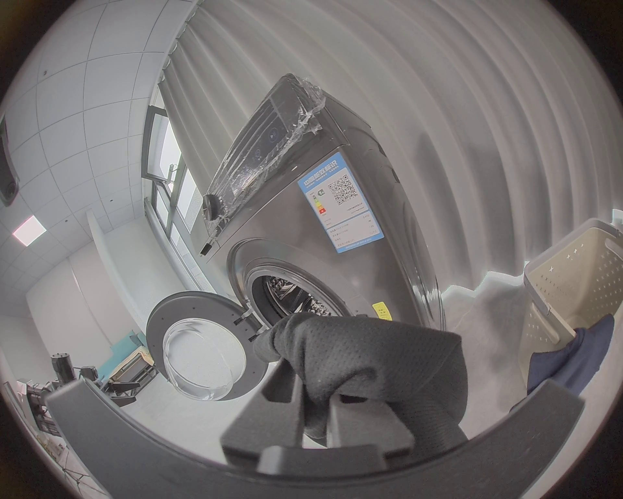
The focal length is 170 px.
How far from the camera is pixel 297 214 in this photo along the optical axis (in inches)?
9.19

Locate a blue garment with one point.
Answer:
(574,361)

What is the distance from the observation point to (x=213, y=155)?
98.1cm

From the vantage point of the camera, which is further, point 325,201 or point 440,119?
point 440,119

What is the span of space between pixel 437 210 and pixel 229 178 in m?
0.762

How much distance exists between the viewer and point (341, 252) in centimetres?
22.7

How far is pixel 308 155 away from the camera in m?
0.184

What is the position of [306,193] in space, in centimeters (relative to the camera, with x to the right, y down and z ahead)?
(-0.8, -7.1, 21.0)

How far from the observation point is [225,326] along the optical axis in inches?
18.86

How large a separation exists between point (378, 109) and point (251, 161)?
65.4 centimetres

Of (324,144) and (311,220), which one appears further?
(311,220)

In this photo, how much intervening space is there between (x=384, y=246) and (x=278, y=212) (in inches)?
6.19

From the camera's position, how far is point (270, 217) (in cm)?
26.3

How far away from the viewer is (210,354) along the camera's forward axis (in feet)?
1.450

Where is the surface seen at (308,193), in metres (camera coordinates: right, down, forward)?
(-0.005, -0.071, 0.209)

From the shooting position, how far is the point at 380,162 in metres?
0.289

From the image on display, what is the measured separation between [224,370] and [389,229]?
0.641 meters

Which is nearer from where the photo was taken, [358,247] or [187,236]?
[358,247]
